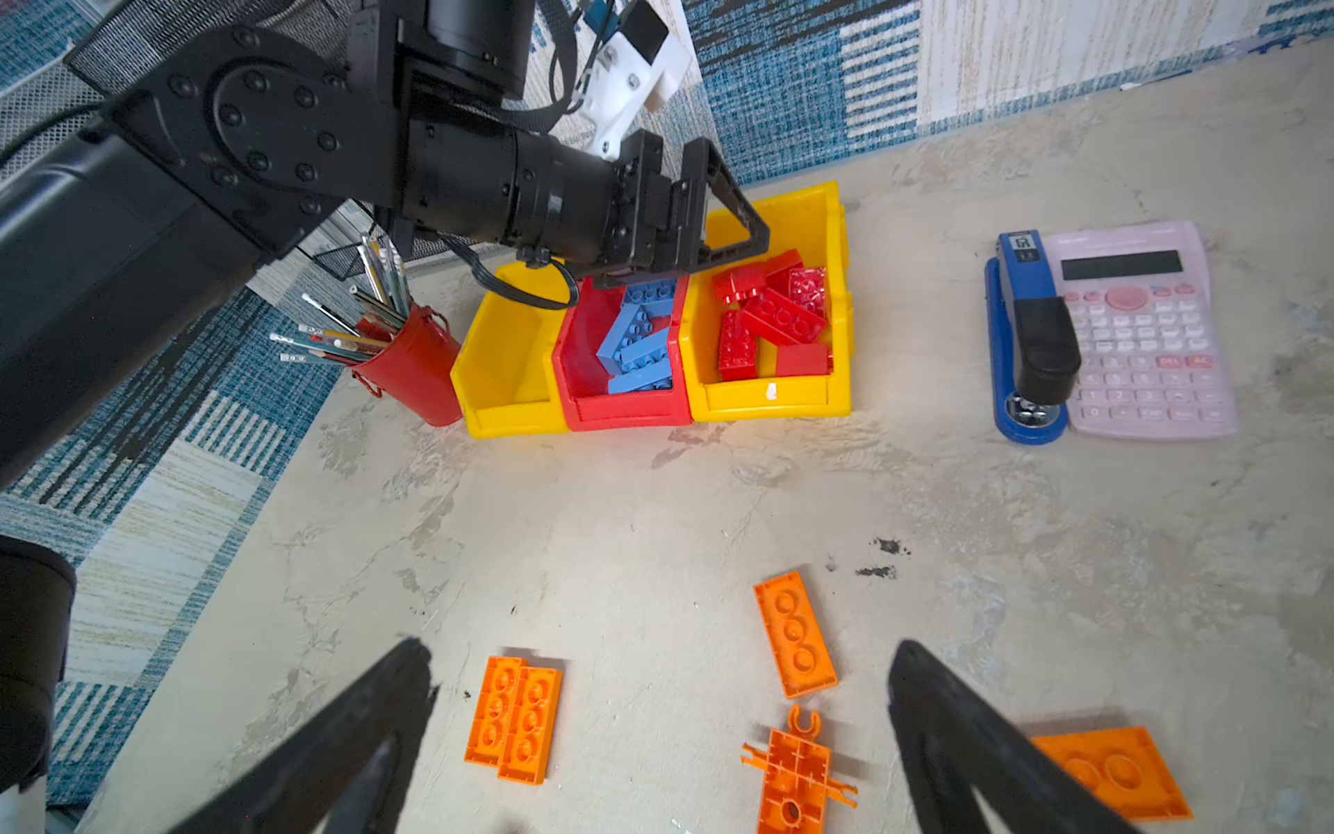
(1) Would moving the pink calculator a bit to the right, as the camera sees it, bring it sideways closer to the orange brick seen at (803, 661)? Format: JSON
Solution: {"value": "no"}
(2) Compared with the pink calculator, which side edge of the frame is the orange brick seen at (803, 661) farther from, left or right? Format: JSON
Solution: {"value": "right"}
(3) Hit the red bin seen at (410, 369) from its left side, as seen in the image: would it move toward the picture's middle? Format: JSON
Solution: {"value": "yes"}
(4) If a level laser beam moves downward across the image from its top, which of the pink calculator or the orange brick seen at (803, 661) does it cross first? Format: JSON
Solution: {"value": "the pink calculator"}
